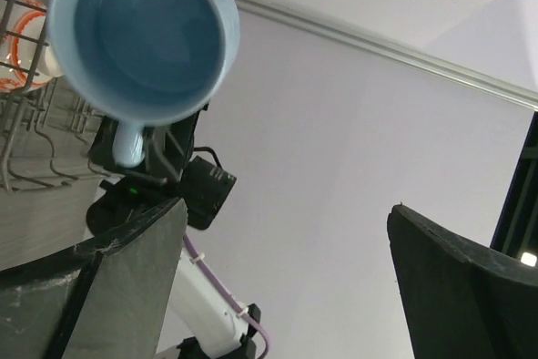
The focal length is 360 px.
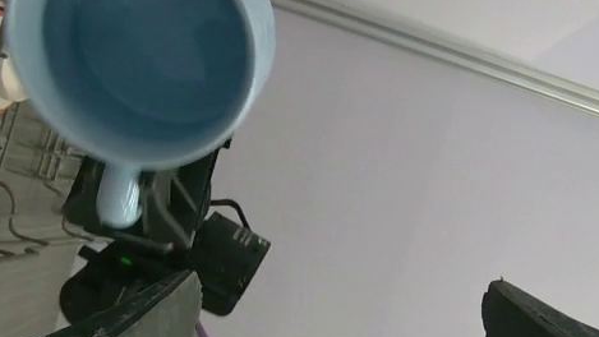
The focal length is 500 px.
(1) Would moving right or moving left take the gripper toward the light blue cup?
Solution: left
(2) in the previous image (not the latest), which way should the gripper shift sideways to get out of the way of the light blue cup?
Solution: right
